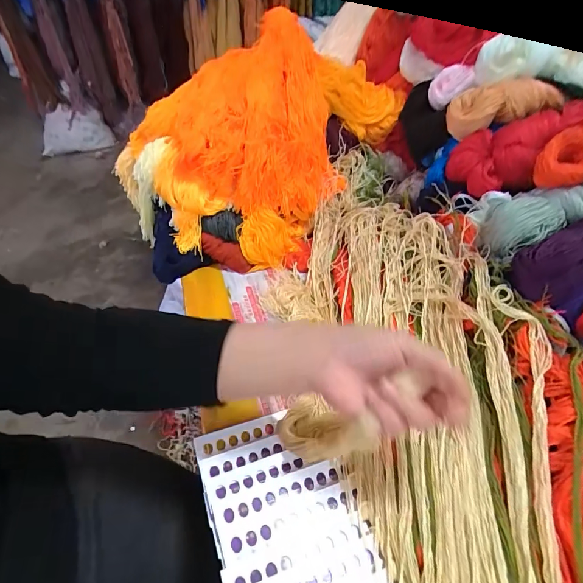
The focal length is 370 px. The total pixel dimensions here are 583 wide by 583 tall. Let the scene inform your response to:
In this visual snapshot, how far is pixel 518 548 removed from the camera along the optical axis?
29.6cm

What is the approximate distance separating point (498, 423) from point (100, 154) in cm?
249.9

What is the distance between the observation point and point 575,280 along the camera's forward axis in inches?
14.64

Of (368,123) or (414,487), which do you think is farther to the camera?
(368,123)

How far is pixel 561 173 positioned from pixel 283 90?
394 millimetres

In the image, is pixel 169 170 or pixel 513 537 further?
pixel 169 170

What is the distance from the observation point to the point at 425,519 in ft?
1.059

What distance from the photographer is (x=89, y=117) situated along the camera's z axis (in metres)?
2.351

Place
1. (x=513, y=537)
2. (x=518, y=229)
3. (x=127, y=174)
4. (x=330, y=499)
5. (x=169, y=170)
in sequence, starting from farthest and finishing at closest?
1. (x=127, y=174)
2. (x=169, y=170)
3. (x=518, y=229)
4. (x=330, y=499)
5. (x=513, y=537)

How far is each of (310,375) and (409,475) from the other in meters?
0.151

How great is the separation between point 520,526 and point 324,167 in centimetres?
53.1

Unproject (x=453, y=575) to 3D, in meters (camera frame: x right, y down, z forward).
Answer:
(0.129, 0.227, 0.295)

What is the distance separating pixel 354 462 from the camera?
0.369m

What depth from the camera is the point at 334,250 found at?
1.918 feet

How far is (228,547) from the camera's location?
32.3 centimetres

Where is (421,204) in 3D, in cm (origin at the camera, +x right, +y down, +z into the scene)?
(18.9, -12.6, 53.6)

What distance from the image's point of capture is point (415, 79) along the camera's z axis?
680mm

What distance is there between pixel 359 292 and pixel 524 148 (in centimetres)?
27.1

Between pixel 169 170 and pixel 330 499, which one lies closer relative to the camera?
pixel 330 499

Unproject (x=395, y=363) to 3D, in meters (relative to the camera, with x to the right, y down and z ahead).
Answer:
(0.080, 0.056, 0.286)

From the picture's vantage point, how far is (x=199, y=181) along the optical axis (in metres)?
0.585

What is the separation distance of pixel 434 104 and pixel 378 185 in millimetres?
162

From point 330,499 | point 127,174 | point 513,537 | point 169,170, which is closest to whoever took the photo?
point 513,537
